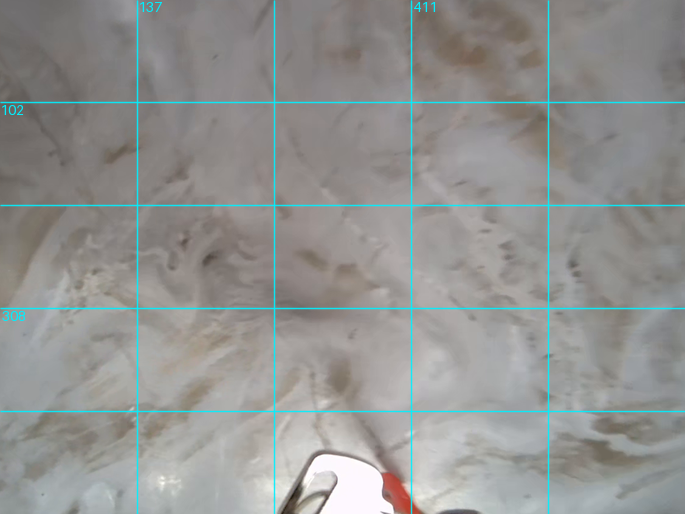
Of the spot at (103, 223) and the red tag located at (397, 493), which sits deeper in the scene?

The red tag located at (397, 493).

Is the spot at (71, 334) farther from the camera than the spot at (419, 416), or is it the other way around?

The spot at (419, 416).

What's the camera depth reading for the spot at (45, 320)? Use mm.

122 mm.

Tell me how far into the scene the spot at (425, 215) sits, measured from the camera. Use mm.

139 mm.

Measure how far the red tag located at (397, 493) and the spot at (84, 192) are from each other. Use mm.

146 mm.

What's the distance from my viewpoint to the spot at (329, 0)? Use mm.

127 mm.

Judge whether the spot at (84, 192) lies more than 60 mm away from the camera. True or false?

True.

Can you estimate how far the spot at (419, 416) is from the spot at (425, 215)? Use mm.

67 mm.

